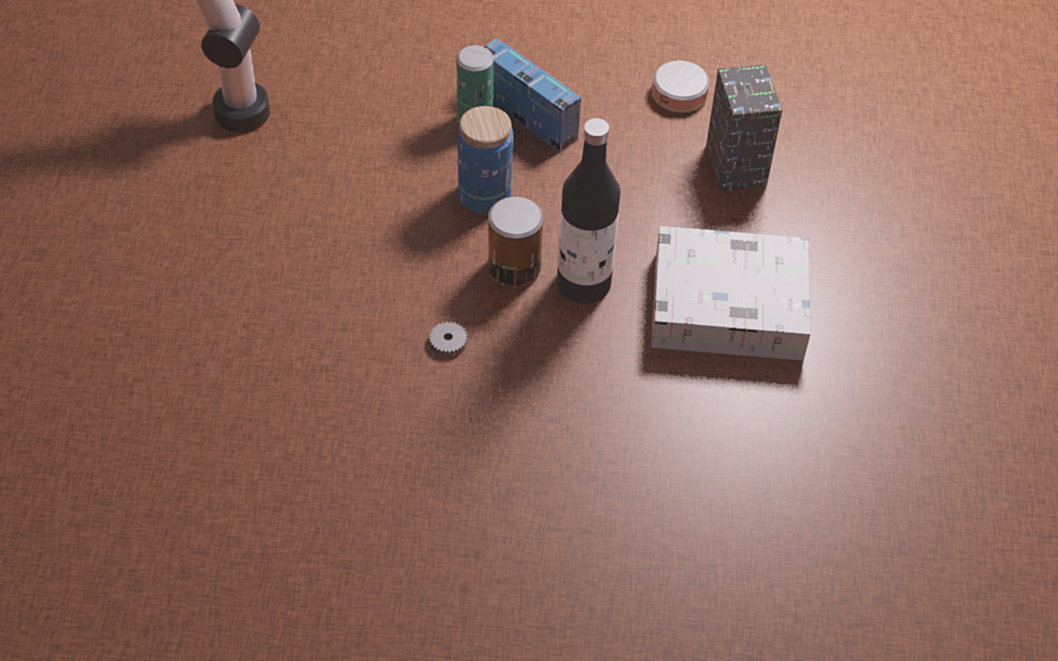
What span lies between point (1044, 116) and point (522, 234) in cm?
87.8

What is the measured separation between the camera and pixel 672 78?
2494mm

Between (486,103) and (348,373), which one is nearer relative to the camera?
(348,373)

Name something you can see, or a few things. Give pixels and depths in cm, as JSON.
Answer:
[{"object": "box", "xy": [534, 97], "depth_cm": 240.6}, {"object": "can", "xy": [474, 79], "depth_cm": 236.7}]

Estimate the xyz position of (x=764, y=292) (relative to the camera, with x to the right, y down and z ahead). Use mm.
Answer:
(314, -51, 2208)

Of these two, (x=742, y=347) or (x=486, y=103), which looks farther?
(x=486, y=103)

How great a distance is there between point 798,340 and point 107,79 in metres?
1.121

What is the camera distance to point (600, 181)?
6.883 feet

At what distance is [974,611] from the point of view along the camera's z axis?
198.3 centimetres

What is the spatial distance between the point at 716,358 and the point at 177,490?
0.724 m

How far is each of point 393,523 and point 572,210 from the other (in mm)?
461

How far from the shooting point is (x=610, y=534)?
2.036 m

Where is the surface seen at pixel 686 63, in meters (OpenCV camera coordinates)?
(0.240, -0.407, 2.515)

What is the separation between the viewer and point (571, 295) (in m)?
2.256

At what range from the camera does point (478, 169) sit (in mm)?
2285

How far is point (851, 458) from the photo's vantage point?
6.941 feet

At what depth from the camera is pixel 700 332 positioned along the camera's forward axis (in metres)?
2.183
